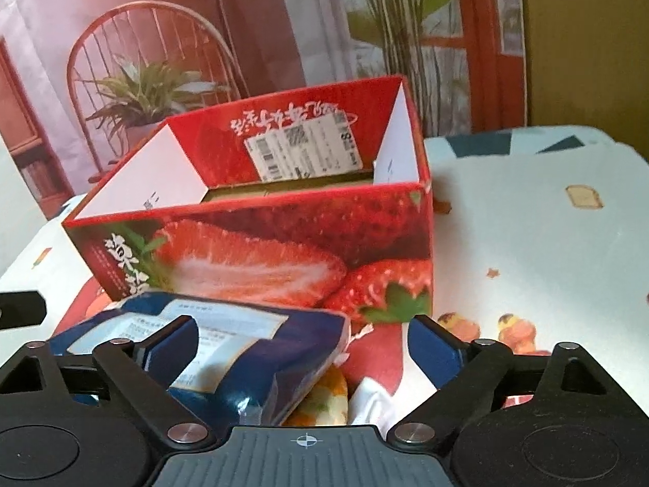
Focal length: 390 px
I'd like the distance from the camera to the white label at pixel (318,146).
~45.1 cm
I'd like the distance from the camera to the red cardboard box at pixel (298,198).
~23.5 cm
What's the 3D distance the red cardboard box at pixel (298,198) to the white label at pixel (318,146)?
~23.1 cm
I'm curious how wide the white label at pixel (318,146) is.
~7.1 cm
